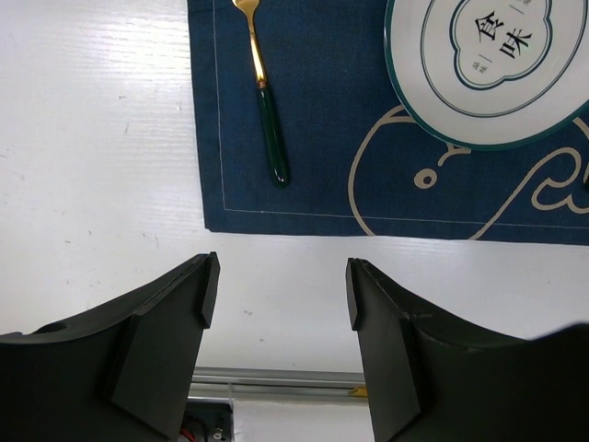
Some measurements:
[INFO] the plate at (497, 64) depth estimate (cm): 27
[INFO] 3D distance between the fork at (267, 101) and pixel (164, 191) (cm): 12
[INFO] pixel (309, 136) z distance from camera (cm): 30
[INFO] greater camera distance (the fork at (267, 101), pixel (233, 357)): pixel (233, 357)
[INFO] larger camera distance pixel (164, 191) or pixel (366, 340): pixel (164, 191)
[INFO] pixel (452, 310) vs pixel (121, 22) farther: pixel (452, 310)
